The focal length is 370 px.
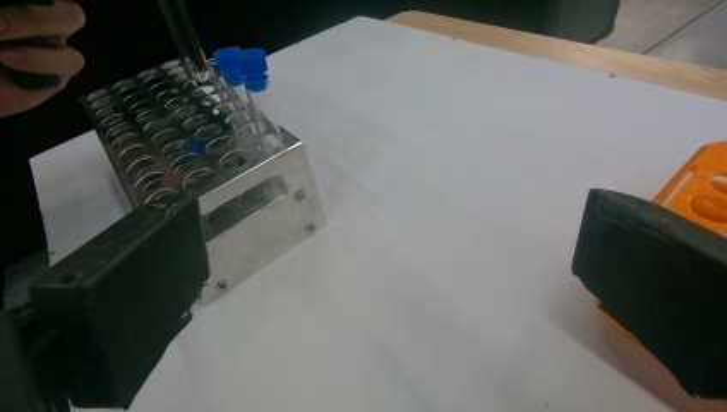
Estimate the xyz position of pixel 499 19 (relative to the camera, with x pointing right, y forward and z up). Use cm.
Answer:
(50.4, 136.8, 68.6)

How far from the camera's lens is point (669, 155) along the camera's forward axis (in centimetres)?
27.1

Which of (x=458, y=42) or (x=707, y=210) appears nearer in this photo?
(x=707, y=210)

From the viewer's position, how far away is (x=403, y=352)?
0.651 feet

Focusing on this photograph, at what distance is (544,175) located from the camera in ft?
0.91

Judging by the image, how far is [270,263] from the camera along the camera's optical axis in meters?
0.26

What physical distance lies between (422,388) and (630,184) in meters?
0.20

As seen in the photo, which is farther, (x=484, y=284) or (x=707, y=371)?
(x=484, y=284)

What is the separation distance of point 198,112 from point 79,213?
0.547 ft

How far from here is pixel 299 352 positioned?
0.21 meters

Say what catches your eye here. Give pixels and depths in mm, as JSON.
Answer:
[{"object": "metal rack", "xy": [213, 162], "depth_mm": 226}]

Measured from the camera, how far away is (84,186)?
369 mm

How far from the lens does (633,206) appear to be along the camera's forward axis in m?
0.07

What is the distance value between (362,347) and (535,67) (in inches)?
13.78

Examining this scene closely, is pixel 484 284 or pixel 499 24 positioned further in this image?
pixel 499 24

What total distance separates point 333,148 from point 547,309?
0.729ft

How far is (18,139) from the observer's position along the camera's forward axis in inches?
31.99

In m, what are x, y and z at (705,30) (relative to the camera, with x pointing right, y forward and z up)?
(1.639, 1.780, 0.841)
